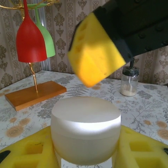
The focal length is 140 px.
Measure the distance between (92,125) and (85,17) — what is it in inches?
29.18

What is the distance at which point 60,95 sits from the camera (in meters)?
0.552

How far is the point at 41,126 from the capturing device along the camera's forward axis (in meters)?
0.385

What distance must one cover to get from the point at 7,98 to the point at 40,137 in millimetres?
505

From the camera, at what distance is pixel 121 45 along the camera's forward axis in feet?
0.444

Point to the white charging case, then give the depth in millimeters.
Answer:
(85, 133), 59 millimeters

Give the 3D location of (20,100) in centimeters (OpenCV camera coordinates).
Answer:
(-22.7, 5.9, 48.8)

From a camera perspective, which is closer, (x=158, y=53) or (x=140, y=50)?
(x=140, y=50)

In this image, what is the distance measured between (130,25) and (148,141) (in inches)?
4.11

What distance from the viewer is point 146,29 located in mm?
122

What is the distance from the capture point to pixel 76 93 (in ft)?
1.874

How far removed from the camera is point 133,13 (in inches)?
4.74

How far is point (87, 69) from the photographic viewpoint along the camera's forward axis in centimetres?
9.7

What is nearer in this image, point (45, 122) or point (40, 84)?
point (45, 122)

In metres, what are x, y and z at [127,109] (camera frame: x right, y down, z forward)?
(0.148, 0.086, 0.460)

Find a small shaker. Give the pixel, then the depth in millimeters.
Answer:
(129,81), 520 millimeters

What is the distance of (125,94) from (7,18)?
0.620m

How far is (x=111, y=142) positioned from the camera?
6.3 centimetres

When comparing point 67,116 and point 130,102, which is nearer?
point 67,116
